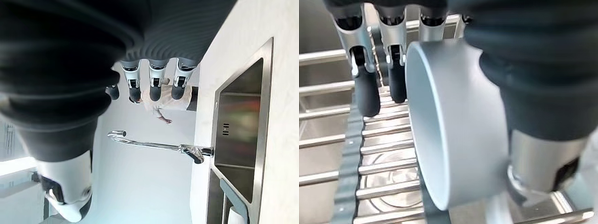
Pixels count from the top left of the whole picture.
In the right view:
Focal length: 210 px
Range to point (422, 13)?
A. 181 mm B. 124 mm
B. 124 mm
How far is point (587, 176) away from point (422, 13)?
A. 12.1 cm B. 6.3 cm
A. 12.1 cm
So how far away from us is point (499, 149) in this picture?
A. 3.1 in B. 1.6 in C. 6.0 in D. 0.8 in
A. 3.1 in
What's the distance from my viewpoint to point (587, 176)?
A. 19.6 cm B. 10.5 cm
B. 10.5 cm
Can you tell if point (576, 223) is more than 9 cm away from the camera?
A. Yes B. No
A. Yes
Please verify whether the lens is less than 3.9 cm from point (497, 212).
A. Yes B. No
B. No
